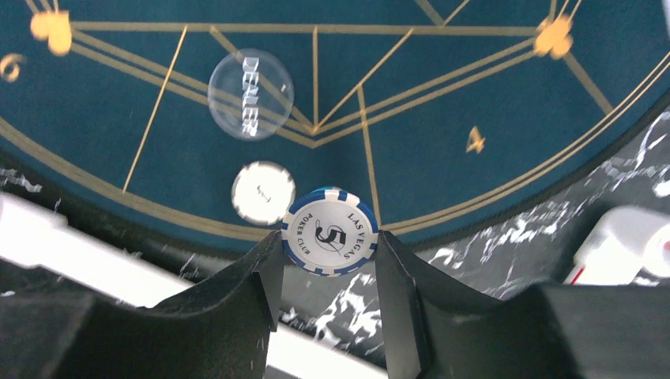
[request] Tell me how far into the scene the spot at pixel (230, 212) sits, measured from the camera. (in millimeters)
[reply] about 225 millimeters
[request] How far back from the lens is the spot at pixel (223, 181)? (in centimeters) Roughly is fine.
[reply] about 22 centimeters
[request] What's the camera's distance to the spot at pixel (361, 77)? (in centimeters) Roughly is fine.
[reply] about 21 centimeters
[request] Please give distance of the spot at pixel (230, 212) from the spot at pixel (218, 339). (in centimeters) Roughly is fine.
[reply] about 17 centimeters
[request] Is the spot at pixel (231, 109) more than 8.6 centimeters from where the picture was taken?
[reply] yes
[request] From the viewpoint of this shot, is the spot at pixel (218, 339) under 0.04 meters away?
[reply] no
